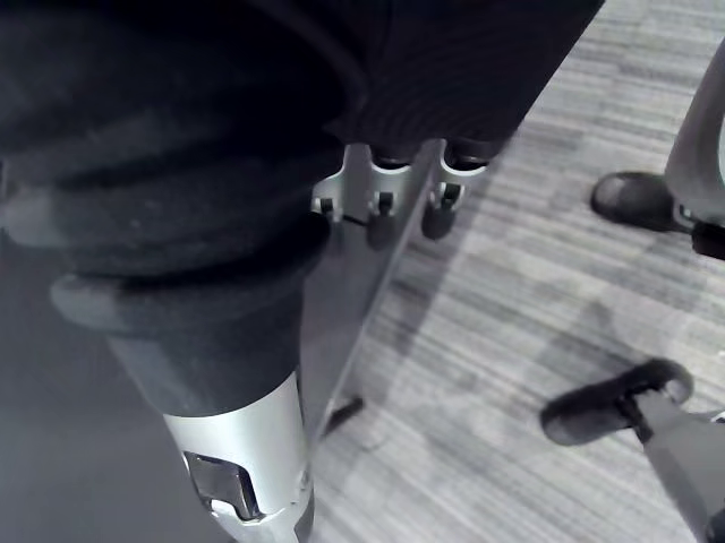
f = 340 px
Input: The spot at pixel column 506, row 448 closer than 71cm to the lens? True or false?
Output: true
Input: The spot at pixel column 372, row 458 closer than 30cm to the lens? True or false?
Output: false
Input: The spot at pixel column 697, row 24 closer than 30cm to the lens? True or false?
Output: false
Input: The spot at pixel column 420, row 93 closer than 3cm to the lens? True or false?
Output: false
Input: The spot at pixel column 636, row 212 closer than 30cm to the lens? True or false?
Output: false
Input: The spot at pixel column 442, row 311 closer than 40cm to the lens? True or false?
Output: false
